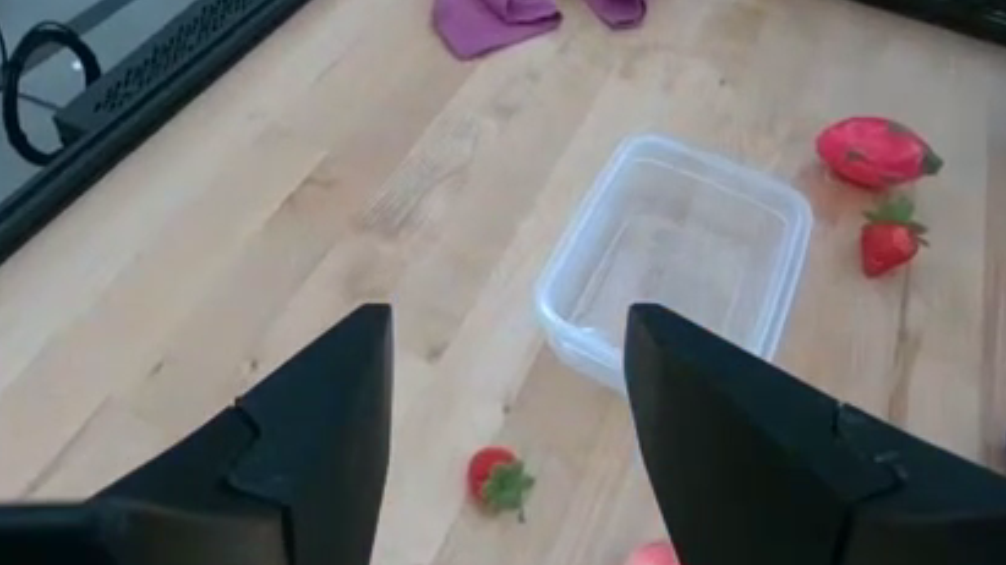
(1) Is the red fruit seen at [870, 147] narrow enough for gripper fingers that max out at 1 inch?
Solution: No.
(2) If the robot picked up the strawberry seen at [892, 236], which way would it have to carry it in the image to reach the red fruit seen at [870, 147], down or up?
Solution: up
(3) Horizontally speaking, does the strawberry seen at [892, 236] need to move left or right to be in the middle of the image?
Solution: left
